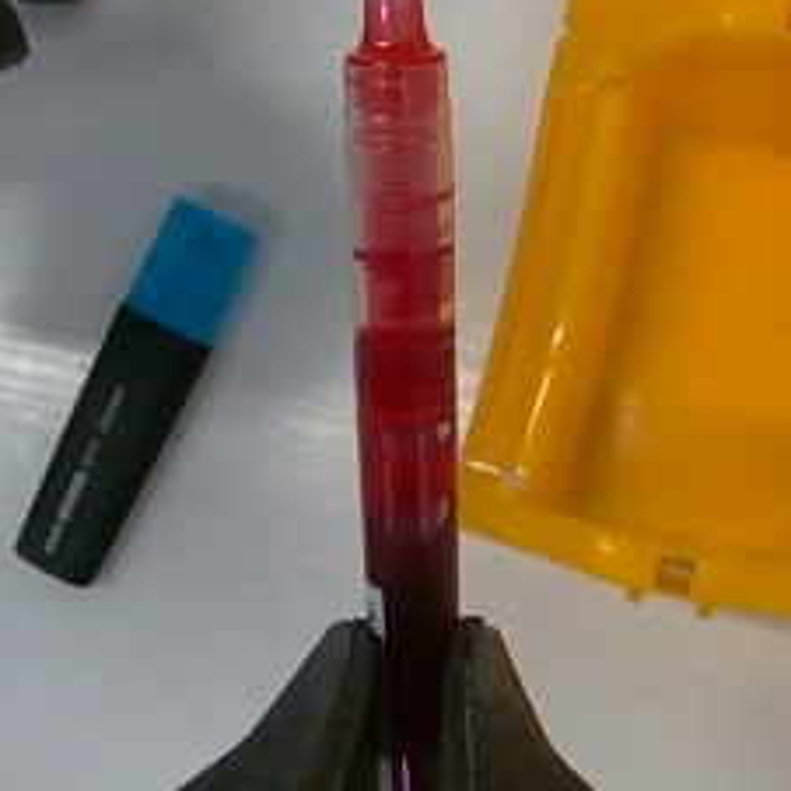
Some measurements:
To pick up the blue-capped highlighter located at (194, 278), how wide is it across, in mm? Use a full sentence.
The span of the blue-capped highlighter located at (194, 278) from edge to edge is 26mm.
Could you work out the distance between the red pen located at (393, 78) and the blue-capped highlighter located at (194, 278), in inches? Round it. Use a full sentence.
Measured in 3D, the distance from the red pen located at (393, 78) to the blue-capped highlighter located at (194, 278) is 10in.
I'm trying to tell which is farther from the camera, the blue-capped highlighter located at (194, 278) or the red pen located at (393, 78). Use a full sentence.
For the blue-capped highlighter located at (194, 278) versus the red pen located at (393, 78), the deeper object is the blue-capped highlighter.
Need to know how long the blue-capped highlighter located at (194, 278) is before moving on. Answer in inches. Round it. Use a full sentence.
At full length, the blue-capped highlighter located at (194, 278) measures close to 4in.
